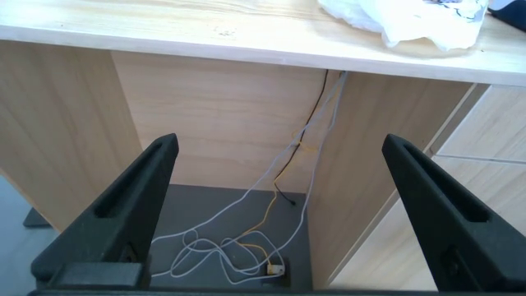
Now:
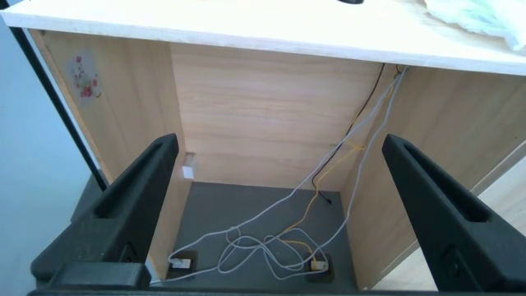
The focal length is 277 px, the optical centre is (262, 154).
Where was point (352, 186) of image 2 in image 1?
[312, 188]
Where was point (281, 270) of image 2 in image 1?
[236, 275]
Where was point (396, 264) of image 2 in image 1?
[339, 270]
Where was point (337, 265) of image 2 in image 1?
[294, 268]
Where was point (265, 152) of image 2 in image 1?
[222, 153]
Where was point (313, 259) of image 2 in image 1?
[268, 263]
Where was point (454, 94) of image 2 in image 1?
[383, 94]
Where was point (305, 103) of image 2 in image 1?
[255, 103]
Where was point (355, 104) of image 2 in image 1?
[307, 104]
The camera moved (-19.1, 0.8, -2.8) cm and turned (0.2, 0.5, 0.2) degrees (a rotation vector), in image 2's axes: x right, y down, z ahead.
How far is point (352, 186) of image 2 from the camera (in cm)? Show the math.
Same point in image 1: (312, 188)
Lens distortion: small
With the camera's turn undone = (312, 188) rotated by (-0.2, -0.5, -0.2) degrees = (310, 189)
Disparity in x = 310 - 352 = -42 px
Pixels from centre = 310 - 262 = 48 px
Depth = (focal length · move right - pixels from centre · move ahead) / disparity = (277 · (-19.1) - 48 · (-2.8)) / (-42) = (-5290.7 - (-134.4)) / (-42) = -5156.3 / (-42) = 122.8 cm
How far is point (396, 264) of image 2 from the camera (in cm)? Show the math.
Same point in image 1: (339, 270)
Lens distortion: small
With the camera's turn undone = (339, 270) rotated by (-0.2, -0.5, -0.2) degrees = (337, 271)
Disparity in x = 337 - 396 = -59 px
Pixels from centre = 337 - 262 = 75 px
Depth = (focal length · move right - pixels from centre · move ahead) / disparity = (277 · (-19.1) - 75 · (-2.8)) / (-59) = (-5290.7 - (-210)) / (-59) = -5080.7 / (-59) = 86.1 cm
